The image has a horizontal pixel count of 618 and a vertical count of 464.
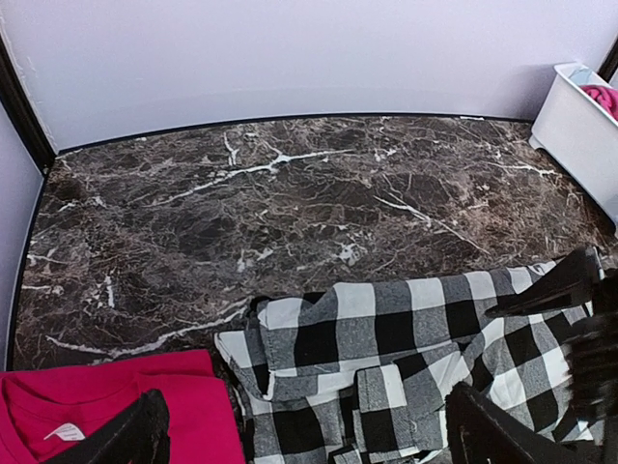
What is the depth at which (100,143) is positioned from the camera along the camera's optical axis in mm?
444

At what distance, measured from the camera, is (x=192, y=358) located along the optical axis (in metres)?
0.263

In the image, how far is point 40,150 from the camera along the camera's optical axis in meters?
0.408

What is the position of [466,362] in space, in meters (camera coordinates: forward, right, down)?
(0.264, 0.153, 0.119)

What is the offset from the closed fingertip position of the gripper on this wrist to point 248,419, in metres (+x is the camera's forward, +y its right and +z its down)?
(0.155, -0.046, 0.102)

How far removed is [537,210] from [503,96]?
278 mm

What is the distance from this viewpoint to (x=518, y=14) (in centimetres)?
40.4

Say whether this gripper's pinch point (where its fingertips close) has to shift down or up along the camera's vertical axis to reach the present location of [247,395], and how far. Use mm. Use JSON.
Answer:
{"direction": "down", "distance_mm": 86}

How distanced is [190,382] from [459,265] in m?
0.319

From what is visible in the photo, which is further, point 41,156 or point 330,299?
point 41,156

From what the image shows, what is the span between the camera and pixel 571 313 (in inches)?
11.98

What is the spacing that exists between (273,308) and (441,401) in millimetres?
174

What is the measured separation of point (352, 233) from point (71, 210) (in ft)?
1.189

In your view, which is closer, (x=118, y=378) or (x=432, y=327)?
(x=118, y=378)

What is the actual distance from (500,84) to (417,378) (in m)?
0.583

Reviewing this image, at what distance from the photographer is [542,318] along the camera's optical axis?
302mm

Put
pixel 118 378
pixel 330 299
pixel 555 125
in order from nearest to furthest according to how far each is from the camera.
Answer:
pixel 118 378, pixel 330 299, pixel 555 125

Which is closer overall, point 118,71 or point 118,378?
point 118,378

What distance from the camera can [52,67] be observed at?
0.336 meters

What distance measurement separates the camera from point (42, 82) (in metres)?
0.348

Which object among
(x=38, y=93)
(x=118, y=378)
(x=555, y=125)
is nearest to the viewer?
(x=118, y=378)

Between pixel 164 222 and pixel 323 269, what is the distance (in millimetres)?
191

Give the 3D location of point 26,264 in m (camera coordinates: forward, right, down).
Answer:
(0.315, -0.343, 0.039)

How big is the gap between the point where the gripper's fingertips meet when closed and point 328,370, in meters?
0.193

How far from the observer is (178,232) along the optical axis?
361 mm

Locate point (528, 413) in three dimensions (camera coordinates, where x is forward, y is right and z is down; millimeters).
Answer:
(243, 228, 180)

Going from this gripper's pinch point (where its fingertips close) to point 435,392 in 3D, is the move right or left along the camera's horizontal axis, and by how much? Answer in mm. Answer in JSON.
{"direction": "right", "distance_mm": 116}
